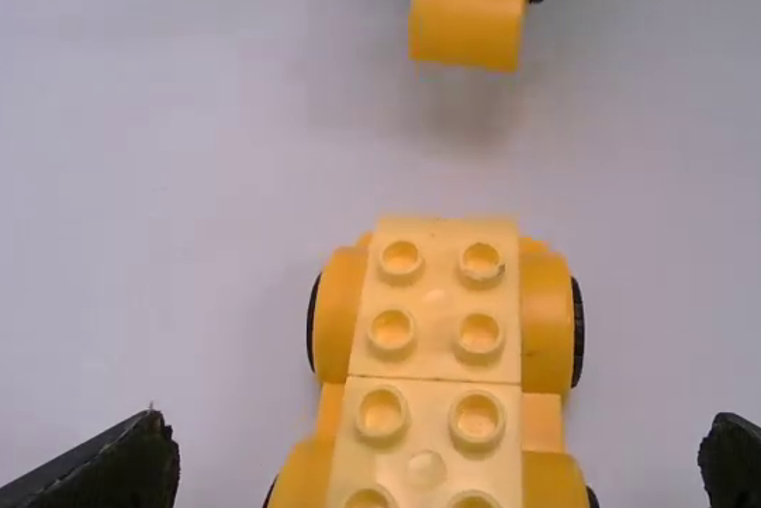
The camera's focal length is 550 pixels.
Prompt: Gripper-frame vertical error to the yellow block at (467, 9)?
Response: up 65 mm

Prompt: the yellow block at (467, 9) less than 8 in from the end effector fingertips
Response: yes

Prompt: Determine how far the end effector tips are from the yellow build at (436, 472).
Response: 6 mm

